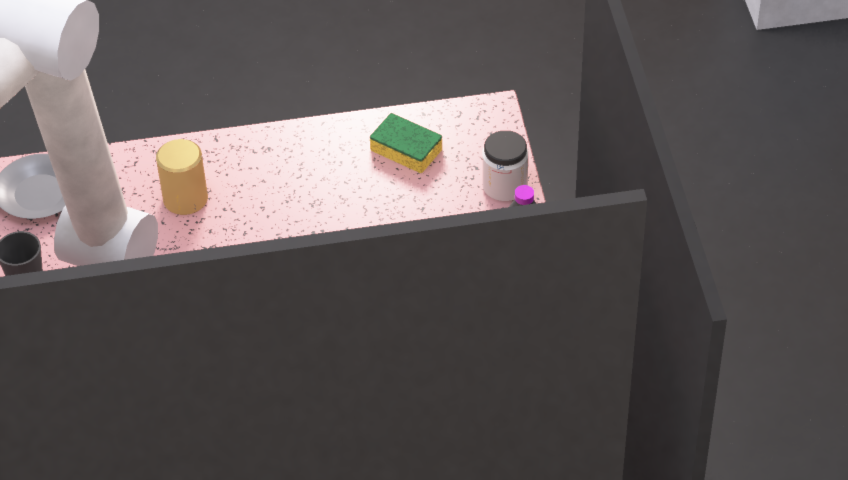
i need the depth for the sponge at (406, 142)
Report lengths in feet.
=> 11.5 ft.
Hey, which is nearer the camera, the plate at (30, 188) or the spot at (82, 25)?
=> The spot at (82, 25).
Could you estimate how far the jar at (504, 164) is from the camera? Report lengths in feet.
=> 11.1 ft.
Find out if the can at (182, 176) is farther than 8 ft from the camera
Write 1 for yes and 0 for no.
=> 1
